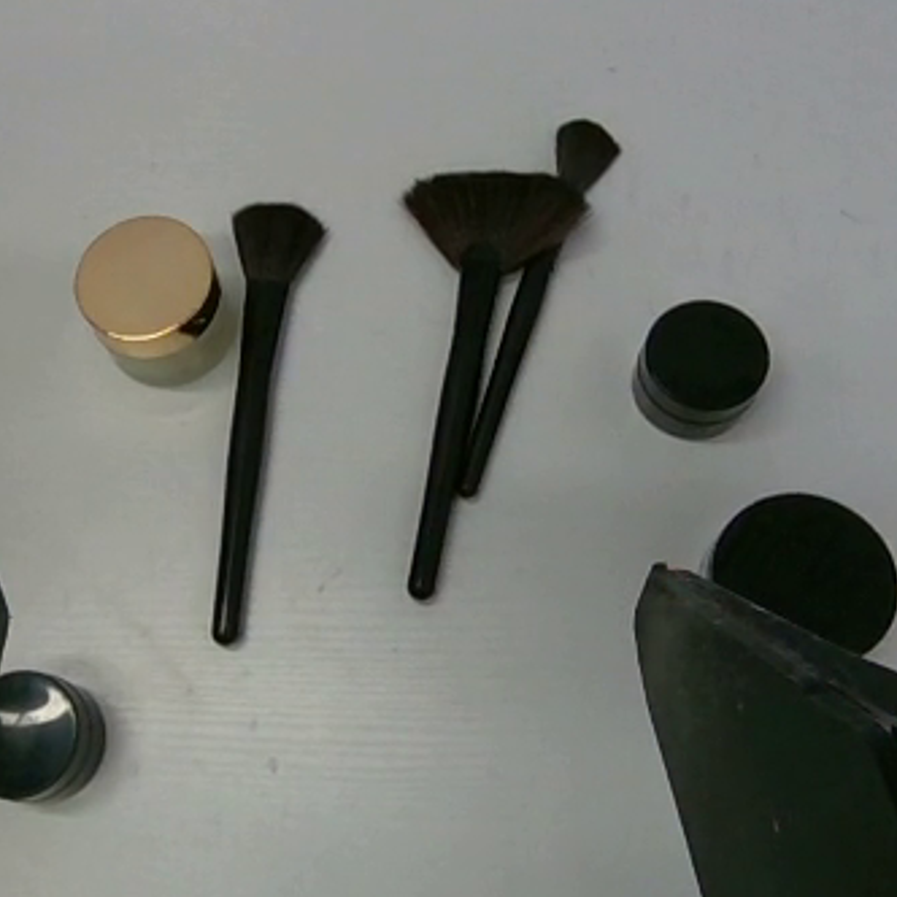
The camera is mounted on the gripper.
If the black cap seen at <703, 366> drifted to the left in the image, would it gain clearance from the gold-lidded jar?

no

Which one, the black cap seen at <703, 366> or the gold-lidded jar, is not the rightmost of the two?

the gold-lidded jar

